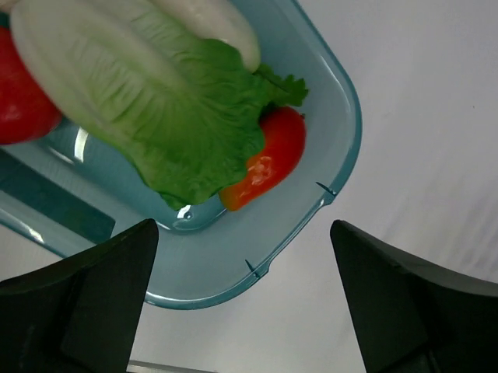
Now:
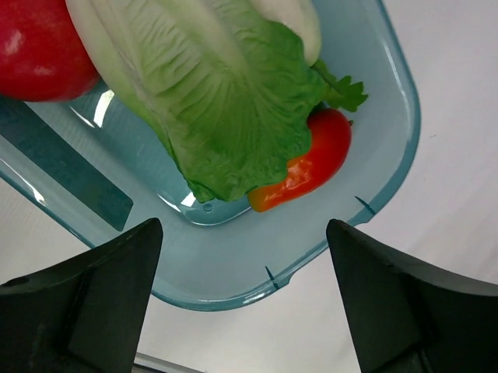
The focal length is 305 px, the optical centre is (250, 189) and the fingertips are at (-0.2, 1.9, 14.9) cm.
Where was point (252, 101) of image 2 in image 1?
[198, 113]
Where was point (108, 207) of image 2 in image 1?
[91, 229]
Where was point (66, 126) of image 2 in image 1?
[44, 162]
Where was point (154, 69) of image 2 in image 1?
[104, 100]
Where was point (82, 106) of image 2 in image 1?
[55, 143]
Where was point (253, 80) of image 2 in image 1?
[195, 95]
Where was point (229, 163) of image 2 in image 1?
[187, 170]
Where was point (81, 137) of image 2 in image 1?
[58, 170]
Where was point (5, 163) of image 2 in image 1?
out of view
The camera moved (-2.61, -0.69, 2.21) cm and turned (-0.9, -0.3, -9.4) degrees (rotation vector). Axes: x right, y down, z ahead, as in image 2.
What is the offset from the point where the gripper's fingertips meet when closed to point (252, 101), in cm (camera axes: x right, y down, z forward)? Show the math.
Match in image 1: (198, 113)
Lens distortion: small
Without the rotation = (198, 113) rotated by (0.9, 0.3, 9.4) degrees = (213, 101)
Parallax in x = 213 - 252 = -39 px
Pixels from centre = 213 - 250 = -37 px
Depth = (focal length * move right - pixels from centre * move ahead) / parallax = (305 * (-2.61) - (-37) * 2.21) / (-39) = (-796.05 - (-81.77)) / (-39) = -714.28 / (-39) = 18.3 cm
Right of the camera = (x - centre x) * depth / focal length = (252 - 250) * 18.3 / 305 = 0.1 cm
Down from the camera = (y - centre y) * depth / focal length = (101 - 189) * 18.3 / 305 = -5.3 cm
Offset = (right, down, depth) - fingertips = (0.1, -5.3, 18.3) - (-0.2, 1.9, 14.9) = (0.3, -7.2, 3.4) cm
Would closing now pinch that exact spot? no
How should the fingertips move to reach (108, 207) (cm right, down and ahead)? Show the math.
Match in image 1: (91, 229)
Lens distortion: small
Without the rotation = (91, 229) rotated by (0.9, 0.3, 9.4) degrees = (89, 198)
Parallax in x = 89 - 108 = -19 px
Pixels from centre = 89 - 250 = -161 px
Depth = (focal length * move right - pixels from centre * move ahead) / parallax = (305 * (-2.61) - (-161) * 2.21) / (-19) = (-796.05 - (-355.81)) / (-19) = -440.24 / (-19) = 23.2 cm
Right of the camera = (x - centre x) * depth / focal length = (108 - 250) * 23.2 / 305 = -10.8 cm
Down from the camera = (y - centre y) * depth / focal length = (207 - 189) * 23.2 / 305 = 1.4 cm
Offset = (right, down, depth) - fingertips = (-10.8, 1.4, 23.2) - (-0.2, 1.9, 14.9) = (-10.6, -0.5, 8.3) cm
Would closing now pinch that exact spot? no
